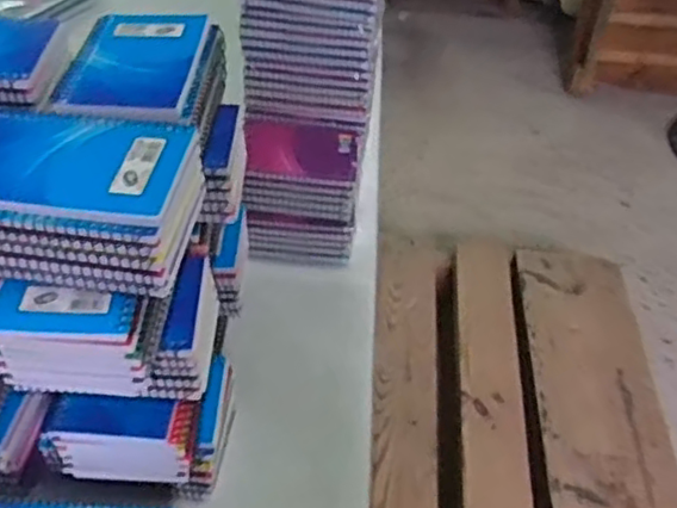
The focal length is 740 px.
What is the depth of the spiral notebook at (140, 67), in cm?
51.3
